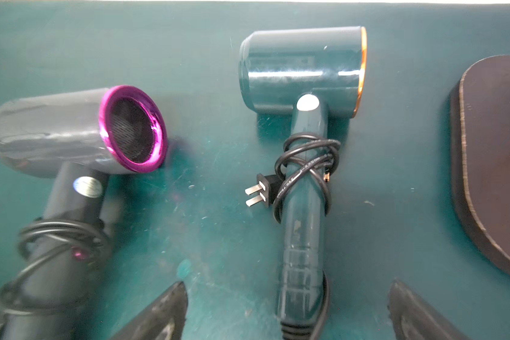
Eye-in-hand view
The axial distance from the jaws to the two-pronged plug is 0.095 m.
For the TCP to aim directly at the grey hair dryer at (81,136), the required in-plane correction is 0.178 m to the left and 0.038 m up.
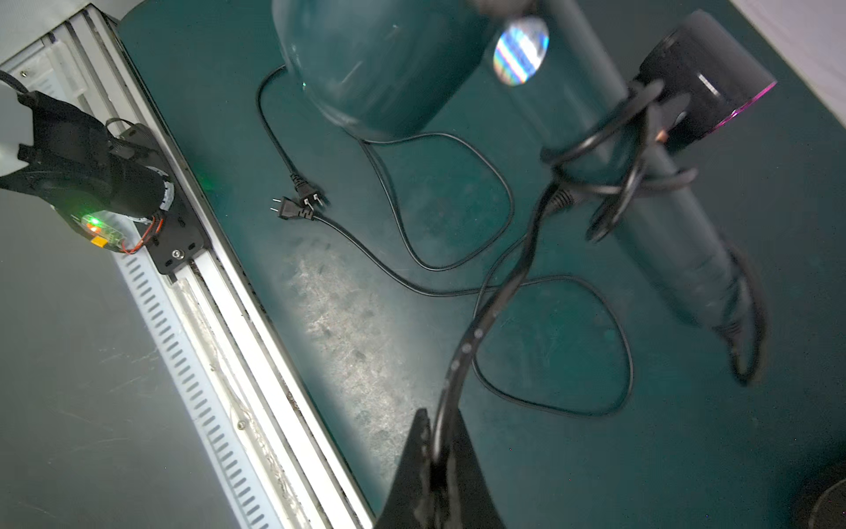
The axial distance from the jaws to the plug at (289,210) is 0.311 m.
